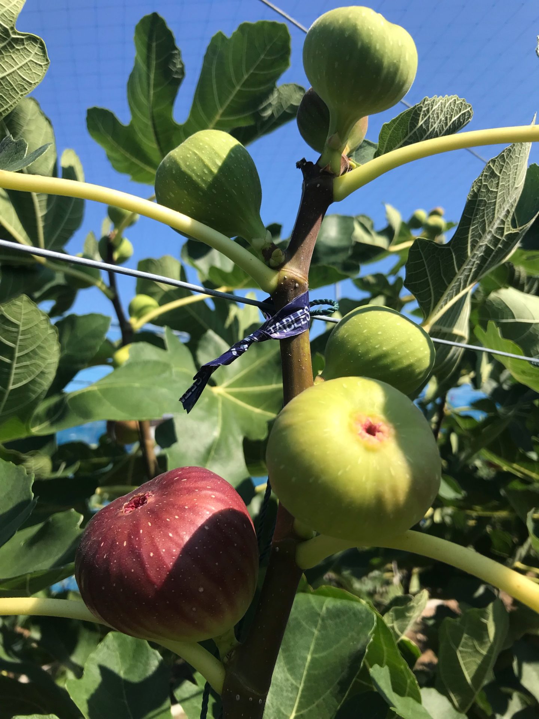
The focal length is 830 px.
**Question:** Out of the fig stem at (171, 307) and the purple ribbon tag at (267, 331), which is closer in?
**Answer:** the purple ribbon tag

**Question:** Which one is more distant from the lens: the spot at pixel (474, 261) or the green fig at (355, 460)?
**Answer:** the spot at pixel (474, 261)

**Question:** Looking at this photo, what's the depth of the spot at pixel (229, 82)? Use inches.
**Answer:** 19.9 inches

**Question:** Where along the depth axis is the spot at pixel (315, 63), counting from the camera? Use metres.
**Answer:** 0.335 metres

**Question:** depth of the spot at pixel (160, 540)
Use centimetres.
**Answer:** 30.4 centimetres

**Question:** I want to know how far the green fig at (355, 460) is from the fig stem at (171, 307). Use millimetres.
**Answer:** 351 millimetres

